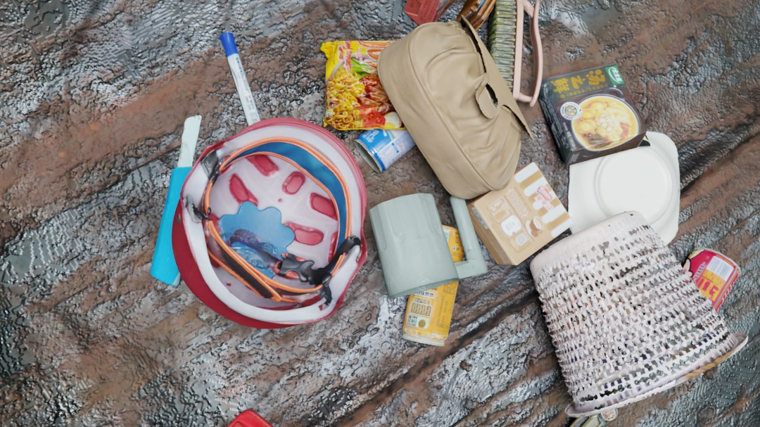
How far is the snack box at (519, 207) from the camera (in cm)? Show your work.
Edge pixels: (481, 241), (555, 192)
Physical size: about 11.1 cm
Size in the image = sqrt((555 - 481)^2 + (241 - 192)^2) = 89 px
Focal length: about 650 px
Depth = focal length * physical size / size in the image = 650 * 11.1 / 89 = 81.1 cm
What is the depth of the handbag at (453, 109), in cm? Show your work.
Edge pixels: (411, 31), (504, 187)
Physical size: about 20.8 cm
Size in the image = sqrt((504 - 411)^2 + (187 - 31)^2) = 182 px
Depth = focal length * physical size / size in the image = 650 * 20.8 / 182 = 74.3 cm
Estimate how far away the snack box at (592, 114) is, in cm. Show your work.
Edge pixels: (548, 124), (633, 101)
Physical size: about 11.4 cm
Size in the image = sqrt((633 - 548)^2 + (124 - 101)^2) = 88 px
Depth = focal length * physical size / size in the image = 650 * 11.4 / 88 = 84.2 cm
